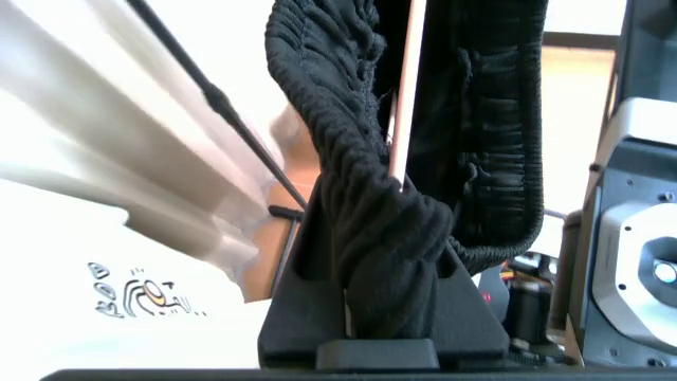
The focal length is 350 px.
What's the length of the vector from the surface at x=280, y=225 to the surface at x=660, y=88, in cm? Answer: Around 121.4 cm.
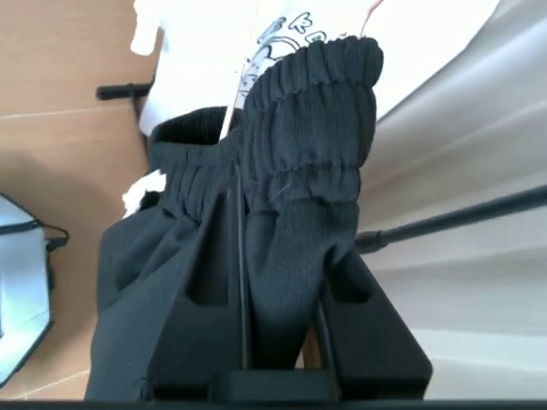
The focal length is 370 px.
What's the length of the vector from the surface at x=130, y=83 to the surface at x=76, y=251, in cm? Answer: Around 64.5 cm.
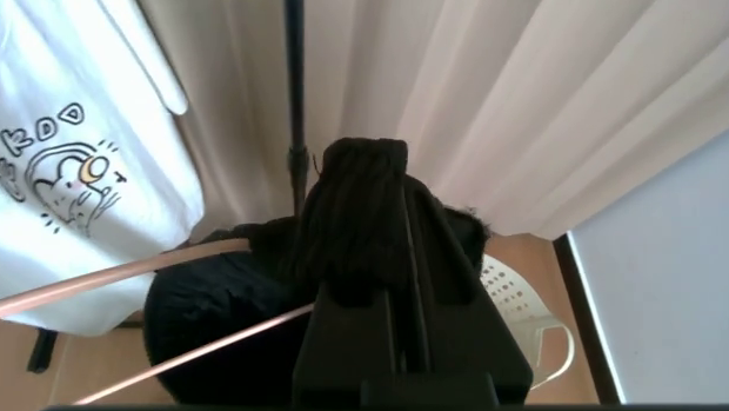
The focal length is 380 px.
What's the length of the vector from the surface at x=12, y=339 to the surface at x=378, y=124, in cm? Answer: Around 124.1 cm.
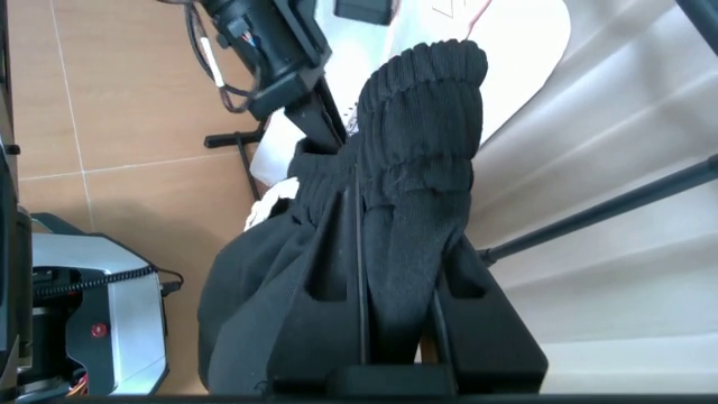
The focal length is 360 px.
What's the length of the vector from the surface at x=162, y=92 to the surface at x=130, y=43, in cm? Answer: Around 24.4 cm.
